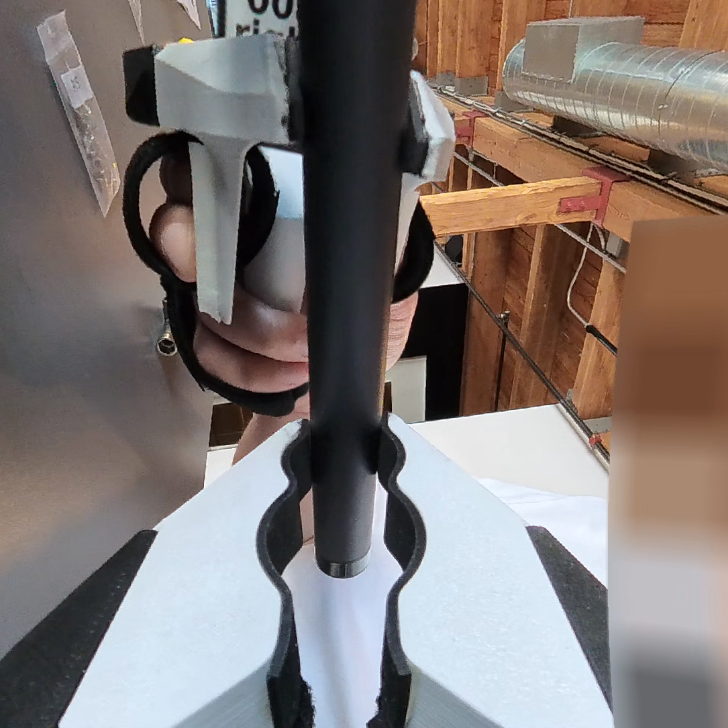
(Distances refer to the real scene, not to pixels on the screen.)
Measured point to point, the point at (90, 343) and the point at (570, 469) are 344.7 centimetres apart.
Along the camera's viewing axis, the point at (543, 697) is 6.0 centimetres out.
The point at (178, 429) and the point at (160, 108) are 19.6 centimetres apart.
